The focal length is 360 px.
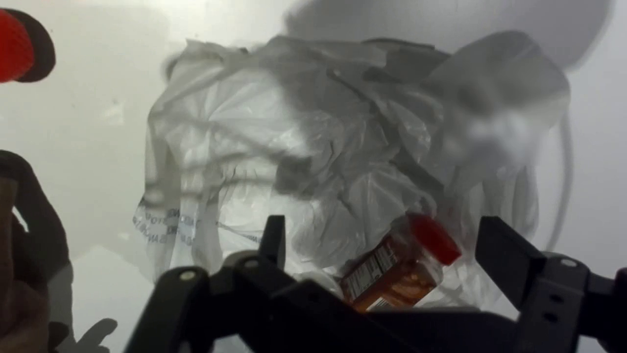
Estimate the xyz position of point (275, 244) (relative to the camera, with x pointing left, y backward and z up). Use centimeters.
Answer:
(1.4, -12.8, -2.4)

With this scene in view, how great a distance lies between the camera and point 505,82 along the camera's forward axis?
0.209m

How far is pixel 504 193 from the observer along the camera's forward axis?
0.259m

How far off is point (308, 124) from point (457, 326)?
191mm

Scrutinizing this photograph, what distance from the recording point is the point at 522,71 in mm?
204

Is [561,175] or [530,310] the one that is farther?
[561,175]

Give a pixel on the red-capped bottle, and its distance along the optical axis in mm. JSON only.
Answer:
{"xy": [399, 267], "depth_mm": 281}

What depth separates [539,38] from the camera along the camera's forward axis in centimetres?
25.9

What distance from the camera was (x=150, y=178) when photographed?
0.214 metres

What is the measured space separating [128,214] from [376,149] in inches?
7.81

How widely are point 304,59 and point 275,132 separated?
2.47 inches

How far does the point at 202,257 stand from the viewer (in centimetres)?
26.9

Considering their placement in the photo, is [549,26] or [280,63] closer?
[280,63]

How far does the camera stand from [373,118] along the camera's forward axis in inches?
10.20

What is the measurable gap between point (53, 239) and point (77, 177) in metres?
0.060

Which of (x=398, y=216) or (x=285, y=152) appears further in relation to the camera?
(x=398, y=216)

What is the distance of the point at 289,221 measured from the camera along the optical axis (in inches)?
11.49

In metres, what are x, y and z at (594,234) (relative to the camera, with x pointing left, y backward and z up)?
(-0.270, -0.348, -0.054)
